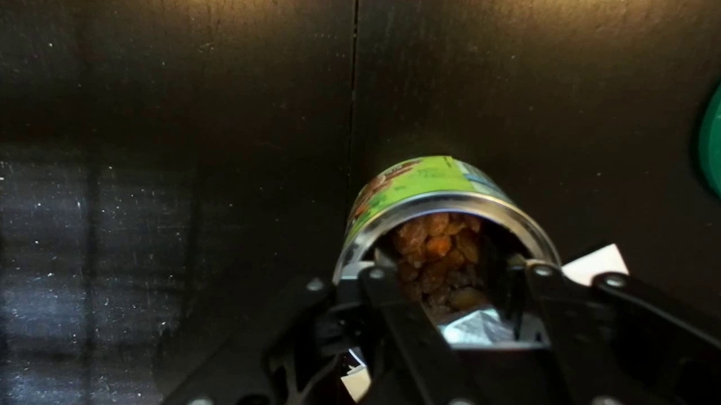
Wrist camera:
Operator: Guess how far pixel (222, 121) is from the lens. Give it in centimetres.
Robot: About 19.9 cm.
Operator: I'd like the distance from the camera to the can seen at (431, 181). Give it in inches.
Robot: I'd estimate 6.2 in.
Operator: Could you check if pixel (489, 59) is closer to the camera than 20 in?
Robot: Yes
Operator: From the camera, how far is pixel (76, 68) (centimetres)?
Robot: 19.4 cm or so.
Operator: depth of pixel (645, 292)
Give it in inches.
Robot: I'd estimate 4.5 in.
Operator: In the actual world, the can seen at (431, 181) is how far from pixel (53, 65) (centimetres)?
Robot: About 18.4 cm apart.
